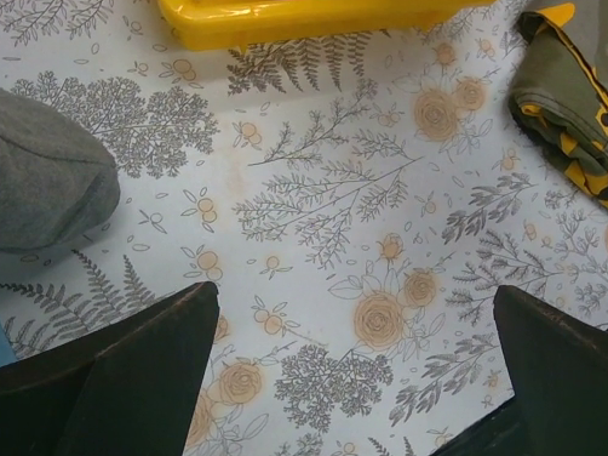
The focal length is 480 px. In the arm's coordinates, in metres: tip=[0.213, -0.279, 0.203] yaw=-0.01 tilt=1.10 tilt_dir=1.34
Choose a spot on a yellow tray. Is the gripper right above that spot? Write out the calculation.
Yellow tray: pixel (241, 12)
Spot straight below the gripper: (248, 308)
Error right in the picture ~ -0.025 m
Error up in the picture ~ 0.168 m
Picture right, in the arm's axes = (cos(yaw), sin(yaw)) = (cos(-0.01), sin(-0.01)) = (1.000, -0.010)
Picture up, in the arm's axes = (-sin(yaw), cos(yaw)) = (0.010, 1.000)
Move = error right * picture right + error up * picture up = -0.025 * (1.000, -0.010) + 0.168 * (0.010, 1.000) = (-0.023, 0.168) m
Target = tip + move = (0.213, -0.279) + (-0.023, 0.168) = (0.190, -0.111) m
Length of the move = sqrt((-0.023)**2 + 0.168**2) = 0.170 m
Lined up (within 0.02 m)? 0.170 >= 0.02, so no
